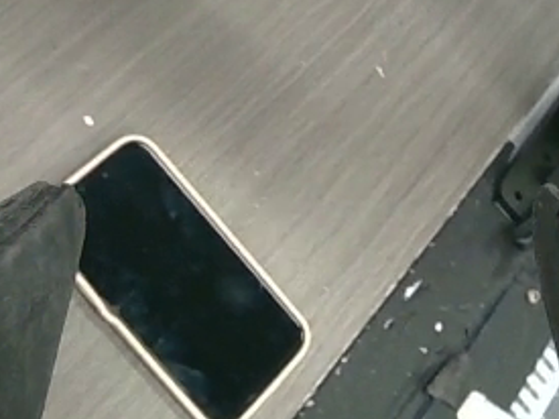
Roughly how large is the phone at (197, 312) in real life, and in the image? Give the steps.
True span ≈ 14.9 cm
Endpoints: (78, 173), (267, 393)
Span in pixels = sqrt((267 - 78)^2 + (393 - 173)^2) = 290 px
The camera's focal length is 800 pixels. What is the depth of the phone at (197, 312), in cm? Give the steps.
Depth = focal length * true span / span in pixels = 800 * 14.9 / 290 = 41.1 cm
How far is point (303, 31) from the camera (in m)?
0.49
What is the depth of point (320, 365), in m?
0.44
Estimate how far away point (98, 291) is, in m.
0.39
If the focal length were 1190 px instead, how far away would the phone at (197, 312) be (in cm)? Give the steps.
Depth = focal length * true span / span in pixels = 1190 * 14.9 / 290 = 61.1 cm
